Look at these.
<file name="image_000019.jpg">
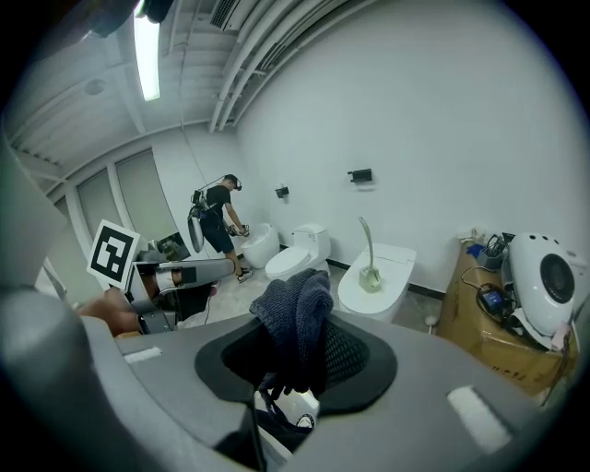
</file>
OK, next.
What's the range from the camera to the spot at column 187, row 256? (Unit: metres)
2.25 m.

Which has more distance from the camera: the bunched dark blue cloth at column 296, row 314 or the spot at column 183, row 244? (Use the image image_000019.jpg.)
The spot at column 183, row 244 is deeper.

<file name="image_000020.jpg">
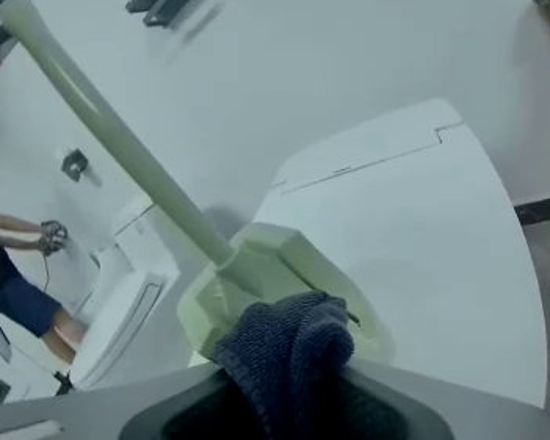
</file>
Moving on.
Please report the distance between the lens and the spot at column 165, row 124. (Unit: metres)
Its depth is about 0.84 m.

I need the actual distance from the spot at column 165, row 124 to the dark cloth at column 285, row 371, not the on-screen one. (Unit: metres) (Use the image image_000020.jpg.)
~0.97 m

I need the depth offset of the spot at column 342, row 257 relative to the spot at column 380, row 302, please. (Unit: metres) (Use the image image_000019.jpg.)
Just about 1.03 m.

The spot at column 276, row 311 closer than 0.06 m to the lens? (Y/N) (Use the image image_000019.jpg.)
N

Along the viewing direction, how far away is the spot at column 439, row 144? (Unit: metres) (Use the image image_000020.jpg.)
That's 0.29 m.

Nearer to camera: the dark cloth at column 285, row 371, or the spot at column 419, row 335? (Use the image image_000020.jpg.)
Pretty sure it's the dark cloth at column 285, row 371.

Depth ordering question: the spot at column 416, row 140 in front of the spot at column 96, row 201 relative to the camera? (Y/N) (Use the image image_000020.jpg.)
Y

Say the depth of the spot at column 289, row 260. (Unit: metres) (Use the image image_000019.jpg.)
1.35 m from the camera.

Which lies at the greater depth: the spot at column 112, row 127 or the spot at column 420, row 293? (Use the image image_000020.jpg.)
The more distant is the spot at column 420, row 293.

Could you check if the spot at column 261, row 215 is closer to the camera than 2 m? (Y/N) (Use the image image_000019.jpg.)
N

